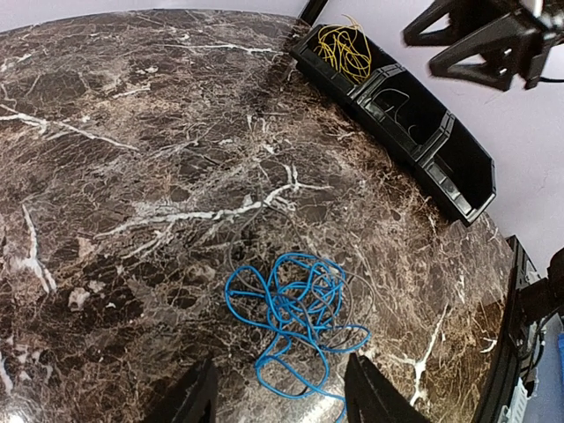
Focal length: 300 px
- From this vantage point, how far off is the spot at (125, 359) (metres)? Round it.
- Approx. 0.15 metres.
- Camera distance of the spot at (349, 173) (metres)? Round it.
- Approx. 0.34 metres.
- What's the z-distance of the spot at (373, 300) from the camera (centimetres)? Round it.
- Approx. 26 centimetres.
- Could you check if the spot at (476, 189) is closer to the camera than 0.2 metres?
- No.
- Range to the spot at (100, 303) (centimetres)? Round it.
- Approx. 16 centimetres.
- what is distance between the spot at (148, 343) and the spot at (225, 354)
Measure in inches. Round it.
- Approx. 2 inches.
